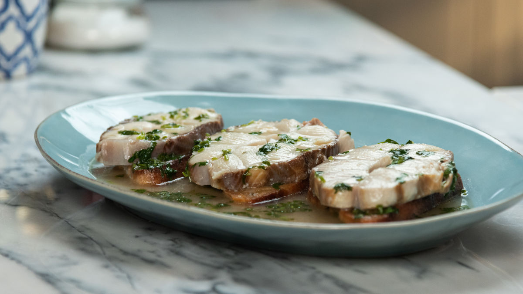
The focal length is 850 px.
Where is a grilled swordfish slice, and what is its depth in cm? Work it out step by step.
Pixel: (263, 157)
Opposite edges: (188, 173), (352, 140)
Size in pixels = sqrt((352 - 188)**2 + (173 - 140)**2) = 167 px
Real size ~ 10.0 cm
Depth = focal length * real size / size in pixels = 850 * 10.0 / 167 = 50.9 cm
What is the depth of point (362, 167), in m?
0.47
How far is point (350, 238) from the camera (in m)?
0.41
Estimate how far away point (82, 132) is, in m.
0.58
